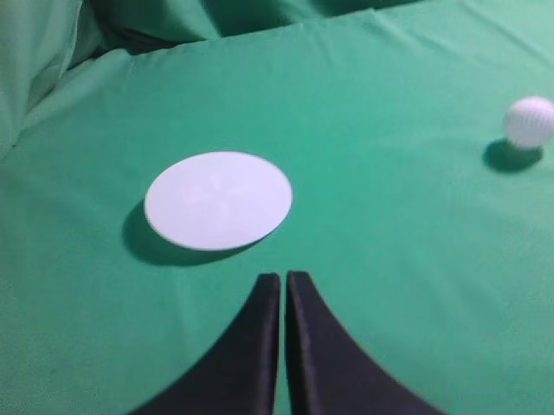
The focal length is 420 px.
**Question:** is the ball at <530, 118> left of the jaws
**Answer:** No

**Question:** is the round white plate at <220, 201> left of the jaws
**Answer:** Yes

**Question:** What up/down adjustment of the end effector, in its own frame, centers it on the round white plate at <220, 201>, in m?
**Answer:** Down: 0.057 m

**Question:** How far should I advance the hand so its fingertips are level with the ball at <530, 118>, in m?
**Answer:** 0.227 m

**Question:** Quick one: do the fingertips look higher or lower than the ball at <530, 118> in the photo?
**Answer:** Lower

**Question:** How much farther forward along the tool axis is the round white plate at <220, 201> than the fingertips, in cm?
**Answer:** 21.8 cm

